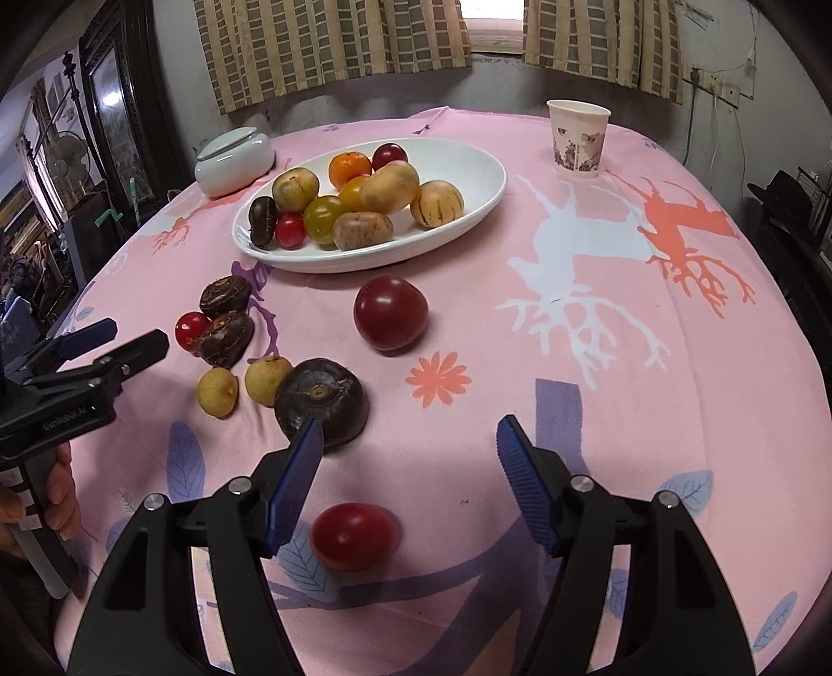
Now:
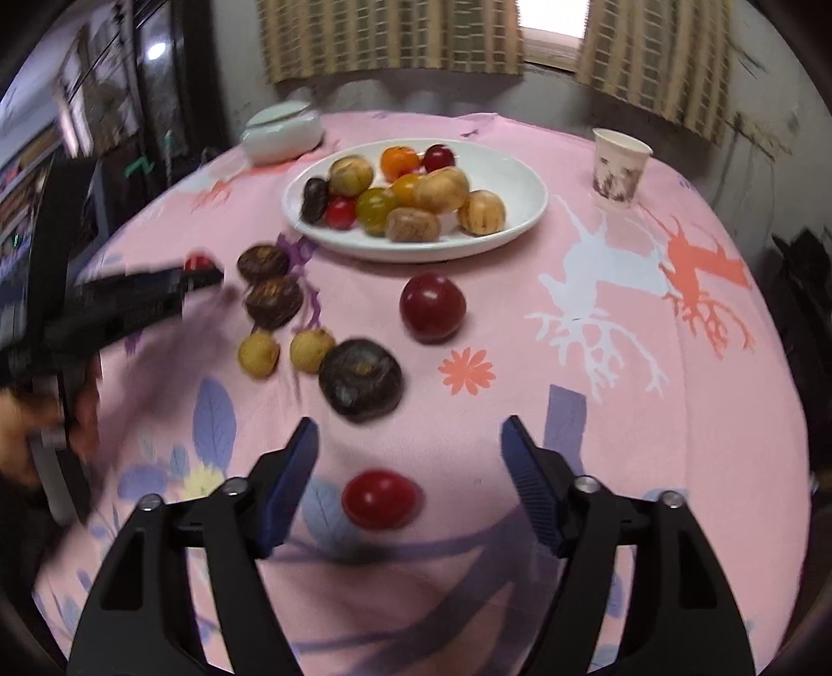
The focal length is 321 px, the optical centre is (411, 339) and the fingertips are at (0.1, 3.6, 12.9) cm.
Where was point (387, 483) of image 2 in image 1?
[358, 519]
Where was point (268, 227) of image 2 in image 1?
[224, 258]
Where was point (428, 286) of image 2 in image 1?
[381, 290]
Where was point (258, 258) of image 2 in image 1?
[212, 291]
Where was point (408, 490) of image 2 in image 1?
[385, 523]
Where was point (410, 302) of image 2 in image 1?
[363, 312]
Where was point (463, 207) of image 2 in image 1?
[415, 201]
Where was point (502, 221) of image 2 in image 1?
[459, 209]
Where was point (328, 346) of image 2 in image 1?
[282, 373]
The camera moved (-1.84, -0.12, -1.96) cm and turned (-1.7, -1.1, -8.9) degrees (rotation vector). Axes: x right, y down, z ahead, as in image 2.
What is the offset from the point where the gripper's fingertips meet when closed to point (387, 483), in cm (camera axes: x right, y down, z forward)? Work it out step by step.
Match in image 1: (358, 519)
Lens distortion: too large to triangulate
Depth by eye ≈ 12.6 cm
Right of the camera ≈ -1.0 cm
Down from the camera ≈ 6.1 cm
From the fingertips = (right, down, depth) - fingertips = (-1.0, 6.1, 12.6) - (0.1, 3.6, 12.9) = (-1.1, 2.5, -0.3) cm
Is that point where the fingertips would close? no
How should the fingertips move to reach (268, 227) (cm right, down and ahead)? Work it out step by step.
Match in image 1: (224, 258)
Lens distortion: too large to triangulate
Depth by eye ≈ 28.9 cm
Right of the camera ≈ -14.7 cm
Down from the camera ≈ -11.5 cm
From the fingertips = (right, down, depth) - fingertips = (-14.7, -11.5, 28.9) - (0.1, 3.6, 12.9) = (-14.8, -15.1, 16.0) cm
Is that point where the fingertips would close? no
